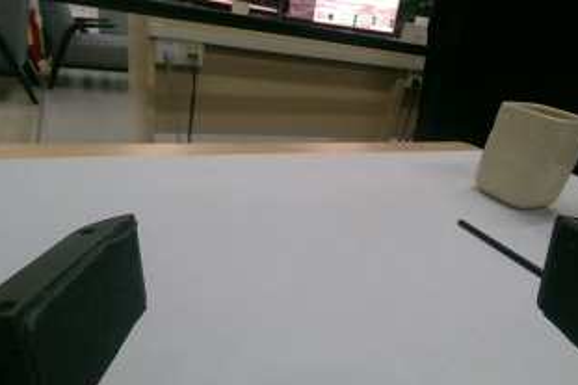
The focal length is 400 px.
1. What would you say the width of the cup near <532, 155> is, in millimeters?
99 mm
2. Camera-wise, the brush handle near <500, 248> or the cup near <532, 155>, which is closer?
The brush handle
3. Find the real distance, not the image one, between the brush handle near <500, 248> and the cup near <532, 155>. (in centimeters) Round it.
13 cm
